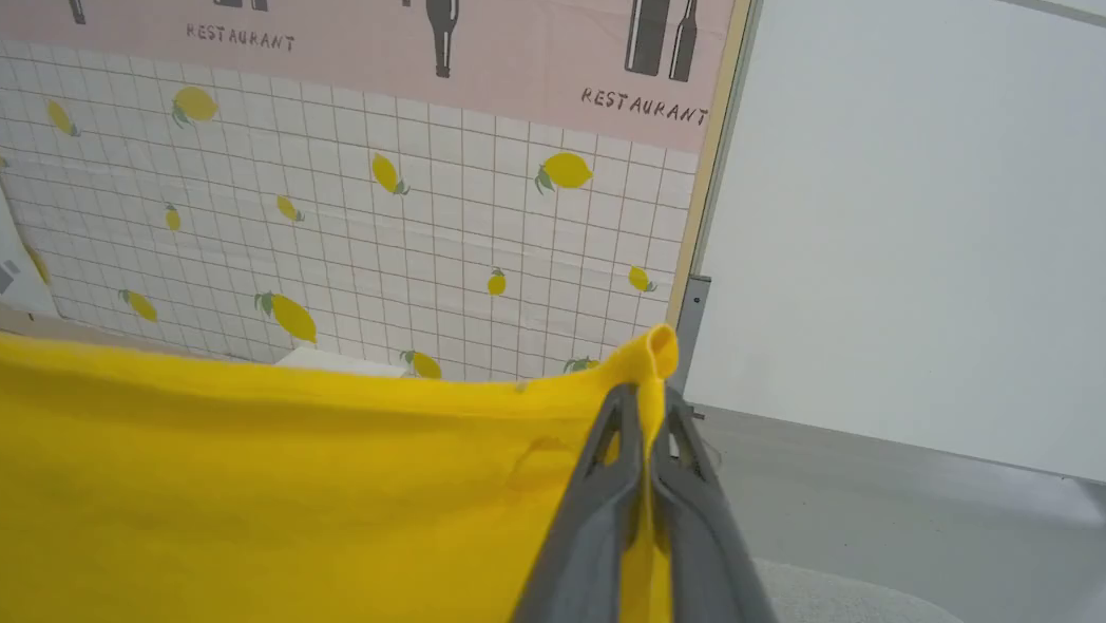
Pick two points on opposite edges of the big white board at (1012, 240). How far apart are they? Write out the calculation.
Real span ≈ 81.6 cm
Edges: (970, 455), (1057, 18)
Span in the image = sqrt((1057 - 970)^2 + (455 - 18)^2) = 446 px
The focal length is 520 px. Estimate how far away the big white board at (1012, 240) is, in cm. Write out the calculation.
Depth = focal length * real span / span in the image = 520 * 81.6 / 446 = 95.1 cm
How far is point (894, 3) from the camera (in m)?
0.72
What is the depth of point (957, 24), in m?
0.72
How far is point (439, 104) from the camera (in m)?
0.74
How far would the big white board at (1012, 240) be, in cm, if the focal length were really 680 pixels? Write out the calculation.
Depth = focal length * real span / span in the image = 680 * 81.6 / 446 = 124.4 cm
